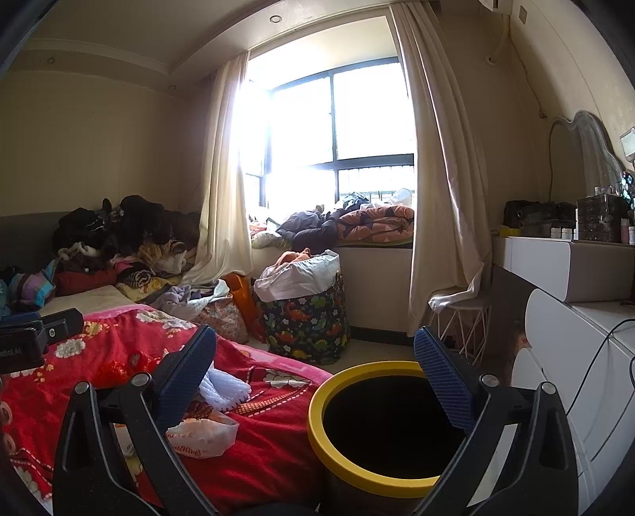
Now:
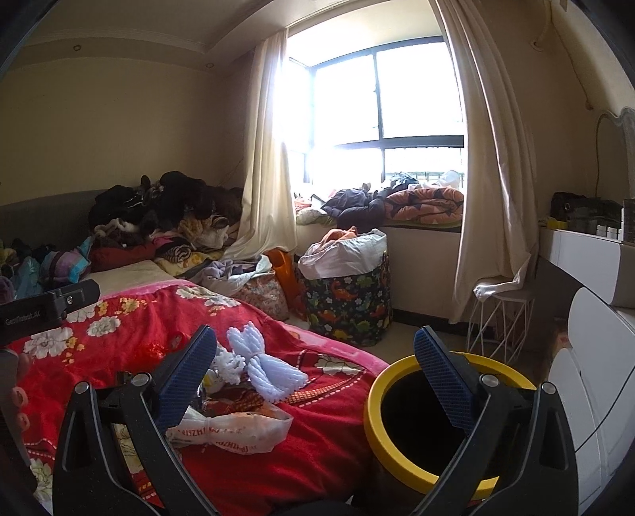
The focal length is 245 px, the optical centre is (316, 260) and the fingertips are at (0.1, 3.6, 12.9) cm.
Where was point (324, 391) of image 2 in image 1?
[271, 403]
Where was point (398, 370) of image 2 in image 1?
[340, 380]
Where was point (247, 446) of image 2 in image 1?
[199, 450]
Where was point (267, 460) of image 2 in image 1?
[219, 463]
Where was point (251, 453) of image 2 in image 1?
[204, 457]
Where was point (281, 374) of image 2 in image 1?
[227, 386]
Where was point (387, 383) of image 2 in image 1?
[329, 392]
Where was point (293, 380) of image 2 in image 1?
[237, 390]
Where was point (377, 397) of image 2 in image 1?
[318, 405]
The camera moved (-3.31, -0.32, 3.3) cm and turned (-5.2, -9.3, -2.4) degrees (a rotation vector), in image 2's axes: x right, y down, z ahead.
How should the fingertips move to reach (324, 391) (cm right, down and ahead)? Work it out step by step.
Same point in image 1: (271, 403)
Lens distortion: too large to triangulate
Depth ≈ 30.7 cm
Right of the camera ≈ 1.2 cm
Down from the camera ≈ 18.4 cm
From the fingertips = (right, down, depth) - fingertips = (1.2, 18.4, 30.7) - (0.1, 3.6, 12.9) = (1.1, 14.8, 17.8) cm
Would the fingertips close on that exact spot? no
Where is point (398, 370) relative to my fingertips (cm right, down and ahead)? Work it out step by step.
Same point in image 1: (340, 380)
Lens distortion: too large to triangulate
Depth ≈ 31.8 cm
Right of the camera ≈ 12.1 cm
Down from the camera ≈ 16.0 cm
From the fingertips = (right, down, depth) - fingertips = (12.1, 16.0, 31.8) - (0.1, 3.6, 12.9) = (12.0, 12.4, 18.9) cm
Would the fingertips close on that exact spot? no
